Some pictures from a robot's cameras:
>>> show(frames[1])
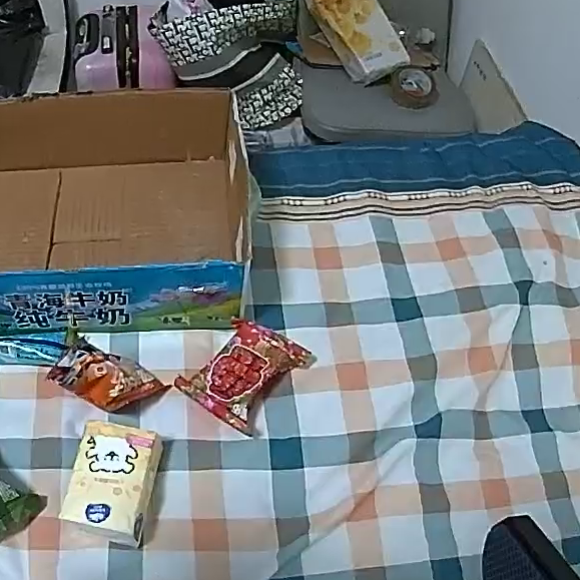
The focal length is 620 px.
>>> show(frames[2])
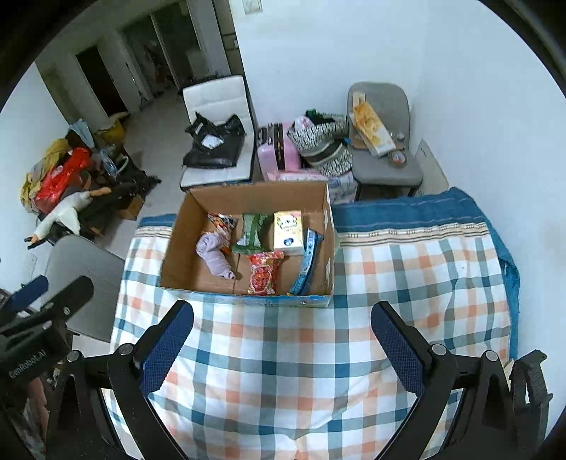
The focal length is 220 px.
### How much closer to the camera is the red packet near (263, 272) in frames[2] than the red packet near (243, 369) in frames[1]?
113 millimeters

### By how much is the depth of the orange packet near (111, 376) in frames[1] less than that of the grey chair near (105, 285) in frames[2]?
151 millimeters

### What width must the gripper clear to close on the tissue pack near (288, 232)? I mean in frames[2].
65 millimeters

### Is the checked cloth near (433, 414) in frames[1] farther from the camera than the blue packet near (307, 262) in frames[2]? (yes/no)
yes

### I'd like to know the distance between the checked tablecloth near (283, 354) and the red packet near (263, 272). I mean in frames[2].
173 millimeters

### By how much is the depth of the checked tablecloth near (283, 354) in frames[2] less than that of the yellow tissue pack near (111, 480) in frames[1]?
96 millimeters

